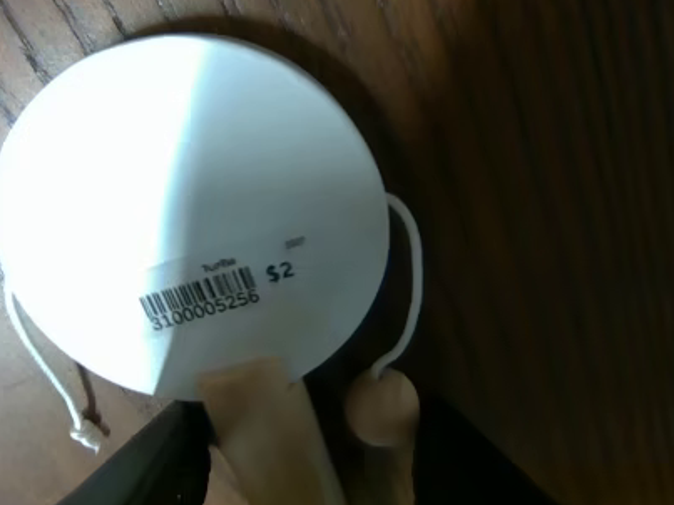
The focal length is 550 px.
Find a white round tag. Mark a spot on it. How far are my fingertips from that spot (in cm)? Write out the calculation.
Where the fingertips would meet: at (295, 422), depth ≈ 9.5 cm
White round tag: at (181, 214), depth ≈ 6.8 cm
Forward = object depth - fingertip depth = 6.8 - 9.5 = -2.7 cm
Right of the fingertips ≈ -1.4 cm
Down from the fingertips ≈ -3.6 cm
Straight-line distance = sqrt(forward^2 + right^2 + down^2) = sqrt((-2.7)^2 + (-1.4)^2 + (-3.6)^2) = 4.7 cm
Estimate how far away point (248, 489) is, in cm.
8.5
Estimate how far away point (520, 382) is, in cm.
9.2
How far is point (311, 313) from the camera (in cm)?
7.4
